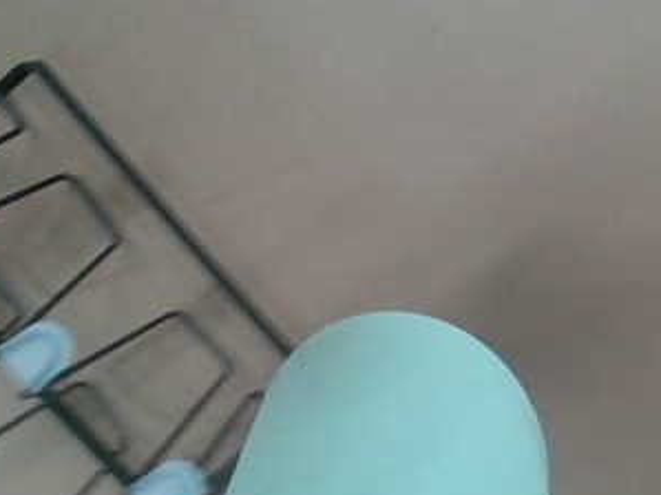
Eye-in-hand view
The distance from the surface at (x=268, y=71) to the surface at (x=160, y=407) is twenty centimetres.
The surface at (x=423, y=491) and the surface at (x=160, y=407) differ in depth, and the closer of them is the surface at (x=423, y=491).
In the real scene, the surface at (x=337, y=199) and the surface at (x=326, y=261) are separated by three centimetres, point to point.
